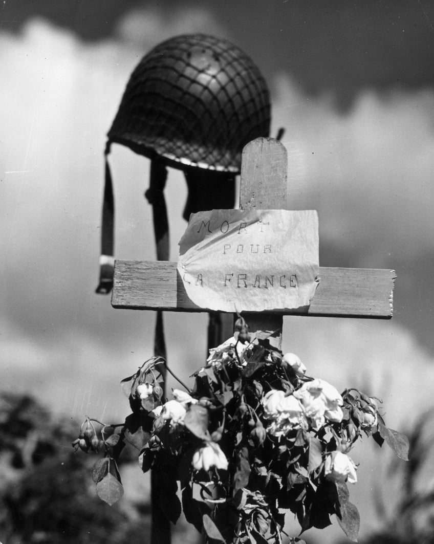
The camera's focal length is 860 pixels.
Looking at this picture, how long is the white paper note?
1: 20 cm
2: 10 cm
1: 20 cm
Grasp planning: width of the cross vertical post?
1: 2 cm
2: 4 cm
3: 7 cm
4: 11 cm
3: 7 cm
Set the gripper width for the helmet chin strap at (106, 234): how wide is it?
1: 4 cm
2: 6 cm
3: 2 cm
3: 2 cm
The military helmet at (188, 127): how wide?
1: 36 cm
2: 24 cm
2: 24 cm
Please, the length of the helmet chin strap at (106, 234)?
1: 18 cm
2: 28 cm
2: 28 cm
